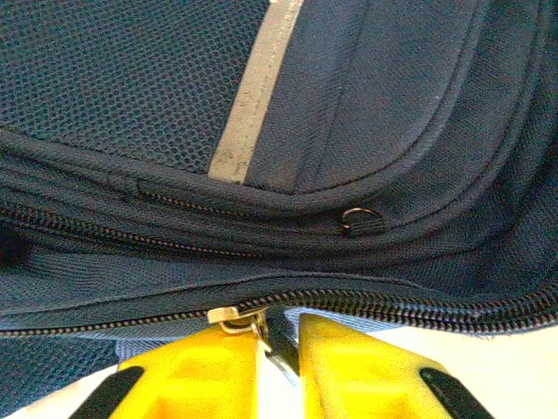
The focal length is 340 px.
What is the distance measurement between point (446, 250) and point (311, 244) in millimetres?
48

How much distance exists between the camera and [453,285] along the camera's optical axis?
114 millimetres

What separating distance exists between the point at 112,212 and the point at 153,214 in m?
0.012

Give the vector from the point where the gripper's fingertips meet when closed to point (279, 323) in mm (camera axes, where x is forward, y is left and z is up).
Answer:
(0, 1, 3)

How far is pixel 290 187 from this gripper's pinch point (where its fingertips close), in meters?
0.040

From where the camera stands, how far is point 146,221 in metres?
0.102

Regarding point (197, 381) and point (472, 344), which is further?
point (472, 344)

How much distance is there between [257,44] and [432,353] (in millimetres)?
158

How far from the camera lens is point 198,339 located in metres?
0.076

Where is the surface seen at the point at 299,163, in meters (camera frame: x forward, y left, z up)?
(0.100, -0.006, 0.013)

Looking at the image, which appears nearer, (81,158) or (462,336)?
(81,158)

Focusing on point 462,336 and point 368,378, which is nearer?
point 368,378

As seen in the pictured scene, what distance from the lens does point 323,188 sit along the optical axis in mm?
99

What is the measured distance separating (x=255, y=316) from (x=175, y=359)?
0.024m

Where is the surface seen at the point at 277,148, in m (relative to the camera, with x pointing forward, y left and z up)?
(0.100, 0.000, 0.018)

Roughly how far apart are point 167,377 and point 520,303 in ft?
0.272

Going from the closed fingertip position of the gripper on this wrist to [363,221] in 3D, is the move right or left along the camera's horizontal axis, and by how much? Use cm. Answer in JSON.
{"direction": "right", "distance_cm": 2.5}

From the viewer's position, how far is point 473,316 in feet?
0.268

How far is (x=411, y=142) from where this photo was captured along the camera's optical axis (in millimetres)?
103

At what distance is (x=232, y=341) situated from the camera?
0.075 meters

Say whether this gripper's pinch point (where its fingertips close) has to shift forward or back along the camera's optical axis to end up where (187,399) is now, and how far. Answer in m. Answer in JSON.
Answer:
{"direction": "back", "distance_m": 0.035}

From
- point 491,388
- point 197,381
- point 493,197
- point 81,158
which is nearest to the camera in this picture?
point 197,381

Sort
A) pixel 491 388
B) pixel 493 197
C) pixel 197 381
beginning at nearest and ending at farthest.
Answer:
pixel 197 381, pixel 493 197, pixel 491 388

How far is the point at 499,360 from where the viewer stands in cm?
16.3

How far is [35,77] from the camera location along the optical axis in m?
0.097

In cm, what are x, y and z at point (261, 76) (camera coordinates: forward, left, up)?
(10.3, 0.5, 4.0)

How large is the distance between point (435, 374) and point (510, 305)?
36mm
